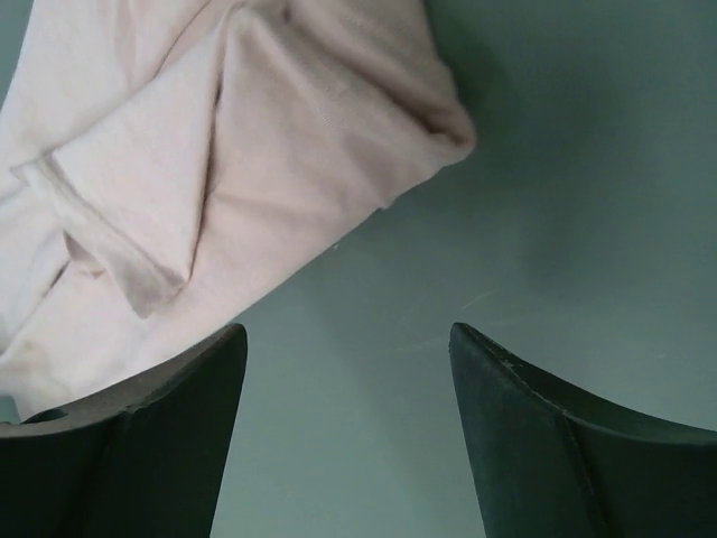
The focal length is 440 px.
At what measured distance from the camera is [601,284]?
149 mm

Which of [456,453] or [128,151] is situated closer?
[456,453]

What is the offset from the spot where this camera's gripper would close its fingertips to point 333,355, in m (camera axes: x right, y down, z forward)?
(-0.009, 0.023, 0.078)

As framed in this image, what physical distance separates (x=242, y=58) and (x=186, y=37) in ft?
0.235

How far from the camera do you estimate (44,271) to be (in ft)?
1.164

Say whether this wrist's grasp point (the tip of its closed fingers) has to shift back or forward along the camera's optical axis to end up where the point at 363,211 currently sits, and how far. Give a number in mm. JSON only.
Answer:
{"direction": "forward", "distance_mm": 28}

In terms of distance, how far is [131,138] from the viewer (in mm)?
228

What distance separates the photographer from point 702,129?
12.2 centimetres

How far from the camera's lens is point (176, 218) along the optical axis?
9.04 inches

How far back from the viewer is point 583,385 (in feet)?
0.540

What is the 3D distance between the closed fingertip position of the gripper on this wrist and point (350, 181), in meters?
0.058

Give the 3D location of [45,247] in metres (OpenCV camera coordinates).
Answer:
(-0.244, -0.020, 0.338)

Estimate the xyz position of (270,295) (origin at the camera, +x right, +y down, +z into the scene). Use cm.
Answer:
(-4.7, 1.2, 23.6)

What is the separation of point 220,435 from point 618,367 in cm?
13.6

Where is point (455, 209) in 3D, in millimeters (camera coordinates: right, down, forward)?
(37, -24, 167)

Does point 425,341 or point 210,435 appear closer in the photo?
point 210,435

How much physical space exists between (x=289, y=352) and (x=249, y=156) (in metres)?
0.112

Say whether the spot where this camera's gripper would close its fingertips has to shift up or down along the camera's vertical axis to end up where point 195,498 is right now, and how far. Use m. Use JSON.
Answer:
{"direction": "down", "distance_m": 0.033}

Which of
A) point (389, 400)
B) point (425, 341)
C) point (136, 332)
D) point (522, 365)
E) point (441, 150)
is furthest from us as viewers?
point (136, 332)

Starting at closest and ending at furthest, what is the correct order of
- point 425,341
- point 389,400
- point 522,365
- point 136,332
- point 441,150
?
point 522,365, point 441,150, point 425,341, point 389,400, point 136,332

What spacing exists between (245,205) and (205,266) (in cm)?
5.1

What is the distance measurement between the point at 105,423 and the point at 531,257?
139 mm

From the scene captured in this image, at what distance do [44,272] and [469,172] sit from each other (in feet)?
1.177

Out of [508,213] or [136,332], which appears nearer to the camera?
[508,213]

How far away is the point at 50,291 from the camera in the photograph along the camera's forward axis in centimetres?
36.5

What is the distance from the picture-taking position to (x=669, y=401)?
151mm

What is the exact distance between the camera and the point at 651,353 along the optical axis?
14.8 cm
